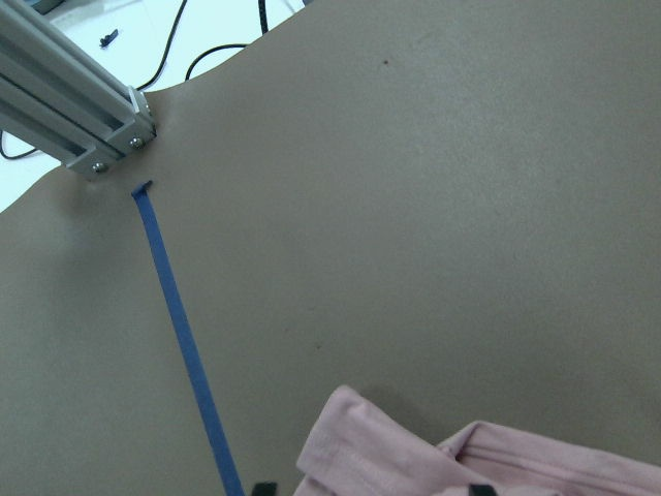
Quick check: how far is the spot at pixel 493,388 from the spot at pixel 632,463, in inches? 2.4 in
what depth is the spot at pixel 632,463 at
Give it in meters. 0.194 m
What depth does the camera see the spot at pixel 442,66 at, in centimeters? 28.5 cm
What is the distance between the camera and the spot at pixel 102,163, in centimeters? 33.9 cm
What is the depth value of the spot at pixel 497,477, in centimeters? 20.7 cm
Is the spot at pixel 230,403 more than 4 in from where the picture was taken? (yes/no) yes
